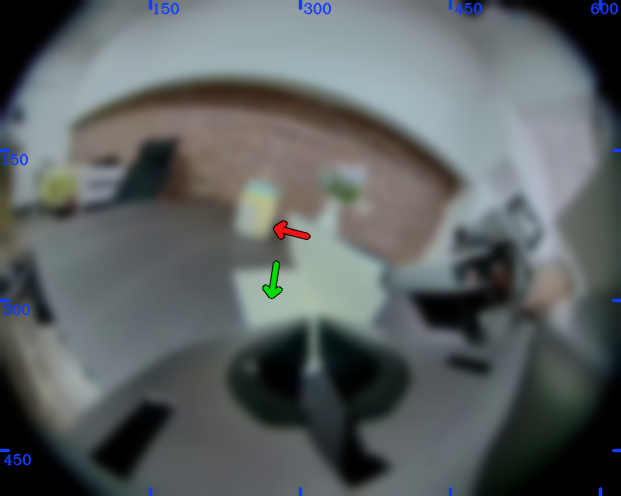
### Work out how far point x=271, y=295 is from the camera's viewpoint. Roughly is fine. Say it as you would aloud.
two hundred thirty-seven millimetres

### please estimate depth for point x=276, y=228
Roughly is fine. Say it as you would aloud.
six hundred thirty-four millimetres

